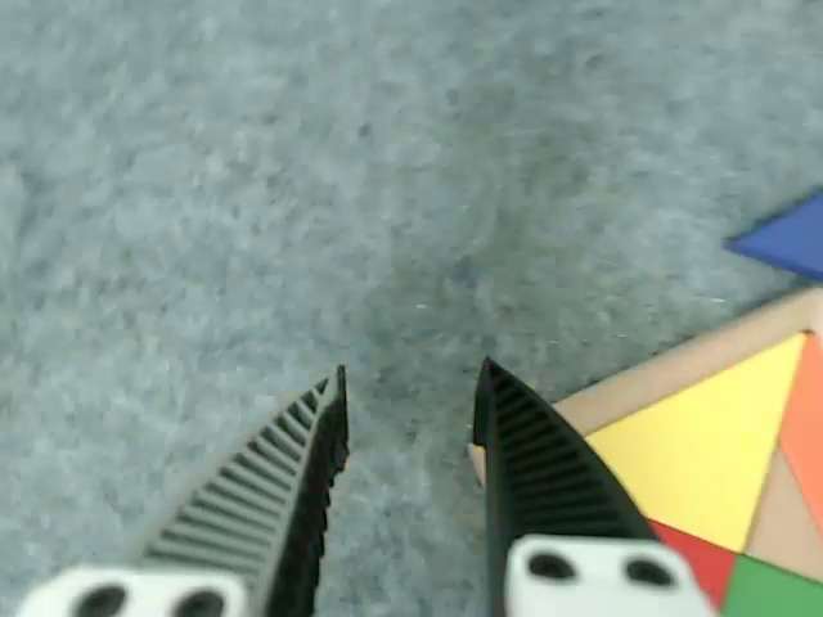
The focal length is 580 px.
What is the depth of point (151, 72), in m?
0.156
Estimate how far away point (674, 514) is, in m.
0.154
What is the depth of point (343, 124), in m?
0.160
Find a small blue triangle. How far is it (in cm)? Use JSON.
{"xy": [787, 241], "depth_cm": 16.6}
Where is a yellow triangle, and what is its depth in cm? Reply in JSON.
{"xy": [689, 455], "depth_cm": 15.7}
